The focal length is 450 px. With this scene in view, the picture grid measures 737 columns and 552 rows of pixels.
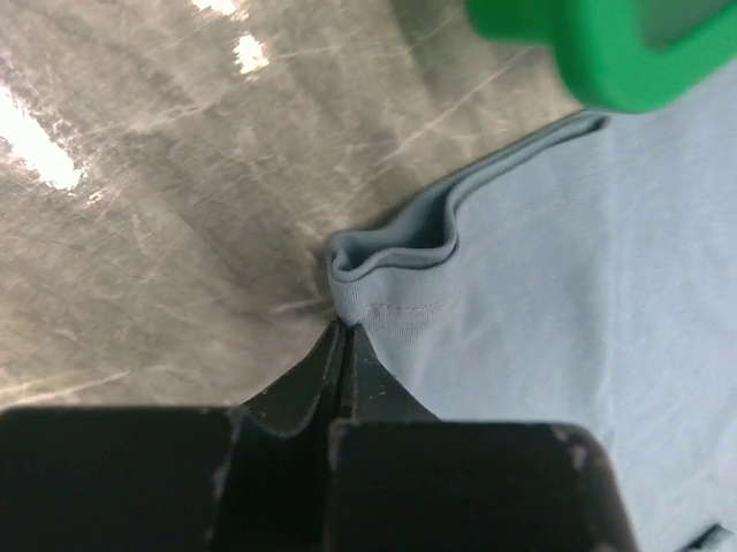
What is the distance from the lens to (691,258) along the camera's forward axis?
8.47 inches

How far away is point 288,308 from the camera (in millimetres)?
151

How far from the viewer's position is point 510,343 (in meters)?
0.194

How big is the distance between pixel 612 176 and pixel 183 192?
0.156m

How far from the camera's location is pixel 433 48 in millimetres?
132

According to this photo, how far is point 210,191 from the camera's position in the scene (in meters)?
0.127

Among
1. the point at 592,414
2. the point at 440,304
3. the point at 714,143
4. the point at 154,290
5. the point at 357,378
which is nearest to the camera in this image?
the point at 357,378

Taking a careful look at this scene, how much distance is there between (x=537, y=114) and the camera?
15.4cm

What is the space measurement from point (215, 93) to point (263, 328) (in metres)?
0.073

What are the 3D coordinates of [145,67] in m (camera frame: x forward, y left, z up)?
(0.109, 0.054, 0.052)

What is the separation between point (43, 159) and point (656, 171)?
21.3 centimetres

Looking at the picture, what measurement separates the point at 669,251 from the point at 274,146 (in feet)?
0.612

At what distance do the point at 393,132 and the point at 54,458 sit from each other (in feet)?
0.411

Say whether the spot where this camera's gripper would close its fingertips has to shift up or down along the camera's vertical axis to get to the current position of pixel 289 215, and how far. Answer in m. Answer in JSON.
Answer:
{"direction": "up", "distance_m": 0.037}

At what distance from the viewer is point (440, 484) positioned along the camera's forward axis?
0.100 ft

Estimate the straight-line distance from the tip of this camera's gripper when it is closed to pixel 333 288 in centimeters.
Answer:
1.6

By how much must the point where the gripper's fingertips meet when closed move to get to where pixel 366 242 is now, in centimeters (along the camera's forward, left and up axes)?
(-0.1, -0.6, 3.0)

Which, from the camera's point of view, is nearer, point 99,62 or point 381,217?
point 99,62

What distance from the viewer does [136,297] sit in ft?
0.432

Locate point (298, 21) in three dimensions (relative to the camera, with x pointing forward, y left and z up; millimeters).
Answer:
(117, 18, 67)

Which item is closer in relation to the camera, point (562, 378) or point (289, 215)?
point (289, 215)

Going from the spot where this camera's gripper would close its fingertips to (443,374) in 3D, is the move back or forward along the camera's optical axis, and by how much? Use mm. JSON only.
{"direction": "forward", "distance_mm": 38}

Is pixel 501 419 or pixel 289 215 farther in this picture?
pixel 501 419

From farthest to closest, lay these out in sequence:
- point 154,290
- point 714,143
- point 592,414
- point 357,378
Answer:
point 592,414
point 714,143
point 154,290
point 357,378

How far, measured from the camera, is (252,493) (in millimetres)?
42

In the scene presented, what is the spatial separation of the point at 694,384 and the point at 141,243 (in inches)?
12.00

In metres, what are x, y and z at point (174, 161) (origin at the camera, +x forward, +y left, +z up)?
(0.120, 0.052, 0.032)
